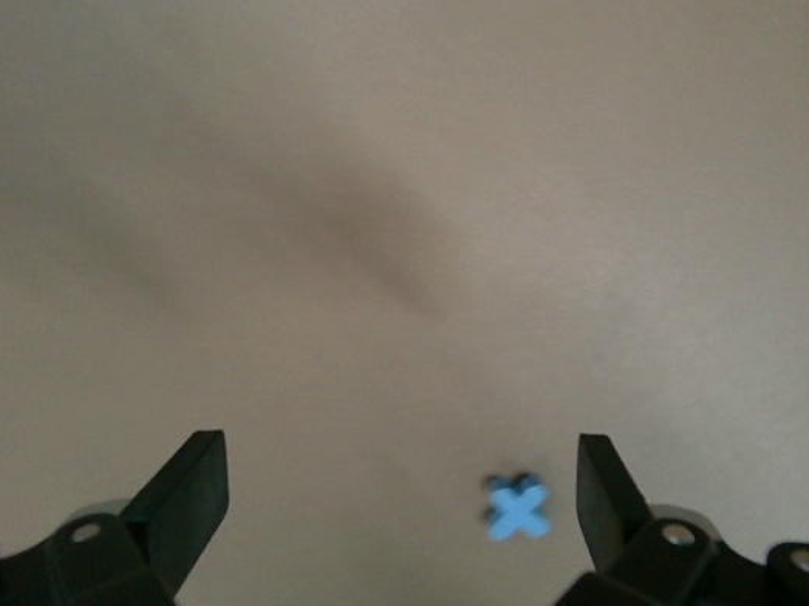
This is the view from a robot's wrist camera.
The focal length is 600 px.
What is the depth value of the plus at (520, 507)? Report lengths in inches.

9.6 in

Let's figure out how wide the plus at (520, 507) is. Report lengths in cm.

2.4 cm

